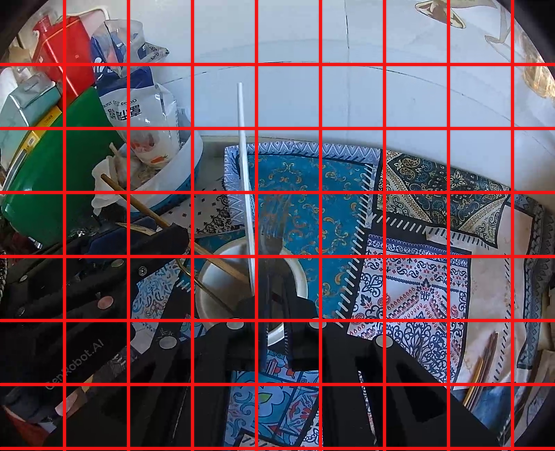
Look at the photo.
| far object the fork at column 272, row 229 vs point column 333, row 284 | the fork at column 272, row 229 |
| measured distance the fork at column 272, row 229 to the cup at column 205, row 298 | 146mm |
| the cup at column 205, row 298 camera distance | 167mm |
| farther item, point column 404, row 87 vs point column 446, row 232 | point column 446, row 232 |
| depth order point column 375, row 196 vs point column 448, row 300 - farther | point column 375, row 196 |
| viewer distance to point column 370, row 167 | 273mm |
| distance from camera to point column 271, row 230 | 289mm |
